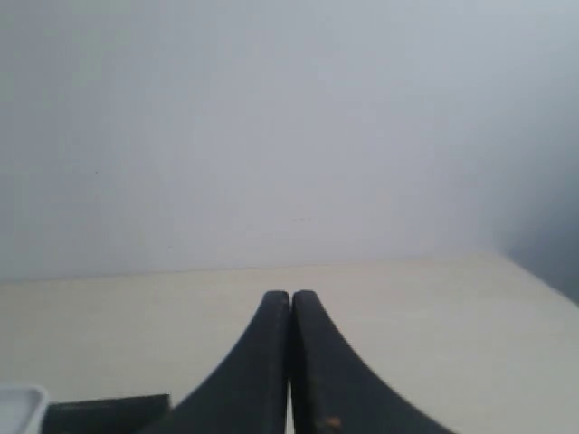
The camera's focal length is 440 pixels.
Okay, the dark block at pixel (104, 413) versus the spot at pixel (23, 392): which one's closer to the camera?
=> It's the dark block at pixel (104, 413).
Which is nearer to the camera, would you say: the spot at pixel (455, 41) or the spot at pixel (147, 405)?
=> Should be the spot at pixel (147, 405).
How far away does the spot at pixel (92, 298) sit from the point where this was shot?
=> Depth: 26 inches.
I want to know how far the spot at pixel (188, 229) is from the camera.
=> That's 28 inches.
